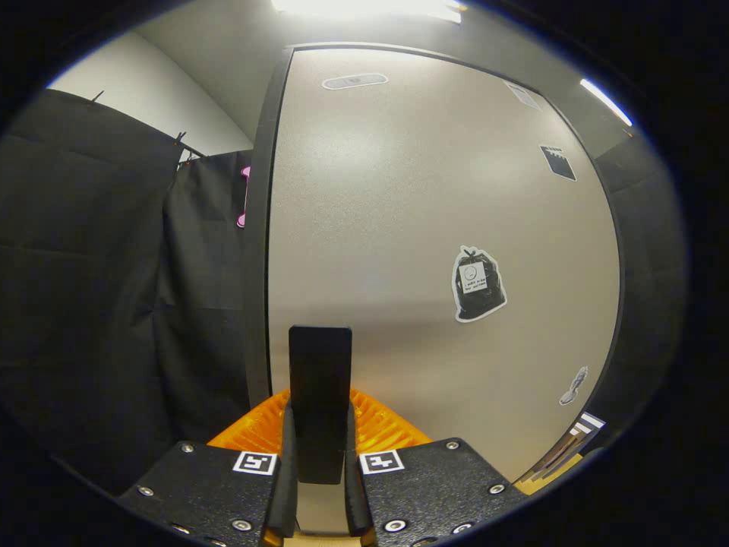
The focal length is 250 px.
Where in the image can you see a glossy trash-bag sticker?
(478, 283)

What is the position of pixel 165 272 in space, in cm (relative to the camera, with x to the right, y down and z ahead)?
(-72.1, -1.4, 69.8)

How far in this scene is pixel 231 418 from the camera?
1.979 ft

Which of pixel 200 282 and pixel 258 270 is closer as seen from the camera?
pixel 258 270

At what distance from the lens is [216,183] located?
91.8 cm

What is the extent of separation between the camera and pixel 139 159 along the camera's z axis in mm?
608

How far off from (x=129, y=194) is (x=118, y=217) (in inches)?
5.11

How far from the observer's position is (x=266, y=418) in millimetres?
93

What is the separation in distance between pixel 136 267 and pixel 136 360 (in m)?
0.381

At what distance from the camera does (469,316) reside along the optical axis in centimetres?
15.1

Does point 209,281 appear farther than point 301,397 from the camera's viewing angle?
Yes

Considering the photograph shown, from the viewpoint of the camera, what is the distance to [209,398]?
23.86 inches

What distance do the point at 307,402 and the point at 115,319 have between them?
0.853 meters

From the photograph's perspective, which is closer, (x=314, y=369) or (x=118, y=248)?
(x=314, y=369)

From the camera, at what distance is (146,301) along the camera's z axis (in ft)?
2.017

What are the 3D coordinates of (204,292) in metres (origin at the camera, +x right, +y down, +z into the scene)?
(-0.525, 0.071, 0.701)

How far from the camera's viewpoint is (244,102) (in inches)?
66.84

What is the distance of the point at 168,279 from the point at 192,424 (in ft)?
2.057

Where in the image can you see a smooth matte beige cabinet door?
(409, 213)
